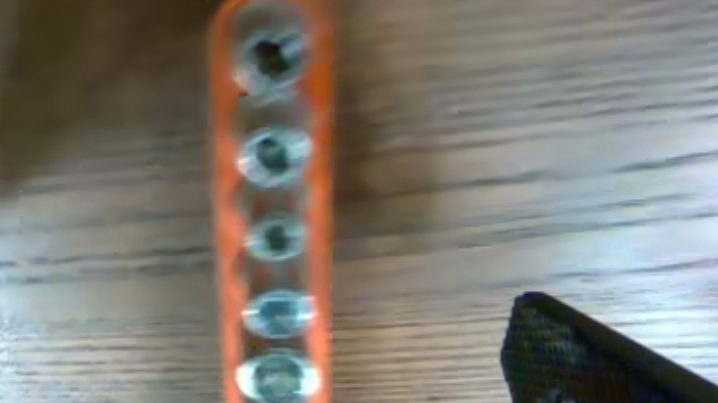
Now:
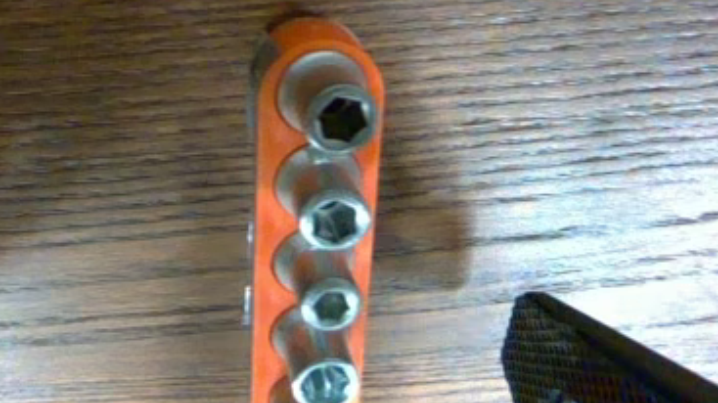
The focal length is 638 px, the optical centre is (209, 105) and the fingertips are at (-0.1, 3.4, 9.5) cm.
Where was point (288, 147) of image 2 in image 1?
[235, 92]
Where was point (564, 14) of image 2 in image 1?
out of view
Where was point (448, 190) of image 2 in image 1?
[411, 136]
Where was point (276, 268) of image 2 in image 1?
[234, 210]
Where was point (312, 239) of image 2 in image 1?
[258, 180]
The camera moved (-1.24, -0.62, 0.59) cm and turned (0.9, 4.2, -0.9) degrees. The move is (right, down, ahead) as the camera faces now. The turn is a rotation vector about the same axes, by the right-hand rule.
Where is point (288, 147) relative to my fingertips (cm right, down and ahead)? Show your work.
In image 1: (235, 92)
Lens distortion: small
With the camera's turn undone = (235, 92) rotated by (-0.9, -4.2, 0.9) degrees = (188, 102)
Shift in x = 188 - 288 = -100 px
Pixels from centre = 188 - 209 = -21 px
Depth = (focal length · move right - pixels from centre · move ahead) / shift = (638 · (-1.24) - (-21) · 0.59) / (-100) = (-791.12 - (-12.39)) / (-100) = -778.73 / (-100) = 7.8 cm
Right of the camera = (x - centre x) · depth / focal length = (288 - 209) · 7.8 / 638 = 1.0 cm
Down from the camera = (y - centre y) · depth / focal length = (147 - 105) · 7.8 / 638 = 0.5 cm
From the fingertips = (right, down, depth) - fingertips = (1.0, 0.5, 7.8) - (-0.1, 3.4, 9.5) = (1.1, -2.9, -1.7) cm
Between the fingers? no
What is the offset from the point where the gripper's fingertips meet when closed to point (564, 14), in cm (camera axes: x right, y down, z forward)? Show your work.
In image 1: out of view, so can't triangulate
Estimated depth ≈ 8.9 cm
Right of the camera = (x - centre x) · depth / focal length = (564 - 209) · 8.9 / 638 = 5.0 cm
Down from the camera = (y - centre y) · depth / focal length = (14 - 105) · 8.9 / 638 = -1.3 cm
From the fingertips = (right, down, depth) - fingertips = (5.0, -1.3, 8.9) - (-0.1, 3.4, 9.5) = (5.1, -4.7, -0.6) cm
Between the fingers? no
